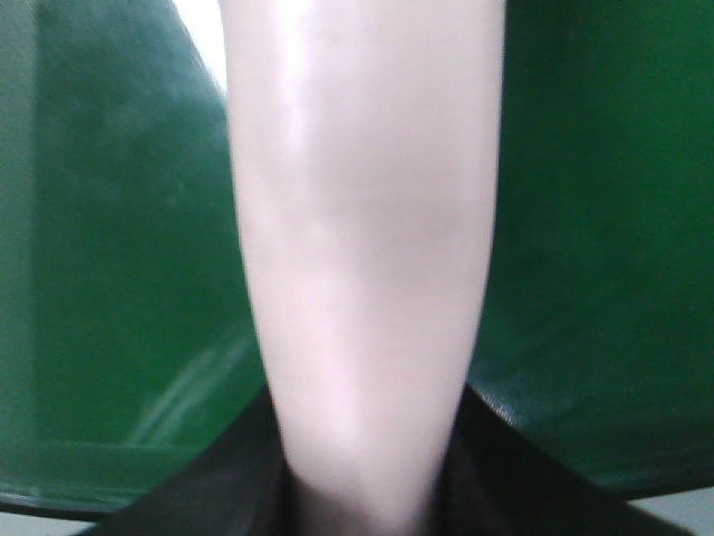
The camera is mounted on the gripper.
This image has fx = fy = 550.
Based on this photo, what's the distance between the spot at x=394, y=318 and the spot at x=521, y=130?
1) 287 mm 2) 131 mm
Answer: 2) 131 mm
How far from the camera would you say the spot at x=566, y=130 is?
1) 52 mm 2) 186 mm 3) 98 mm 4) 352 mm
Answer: 2) 186 mm
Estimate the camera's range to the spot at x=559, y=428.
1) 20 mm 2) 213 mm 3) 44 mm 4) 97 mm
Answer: 2) 213 mm
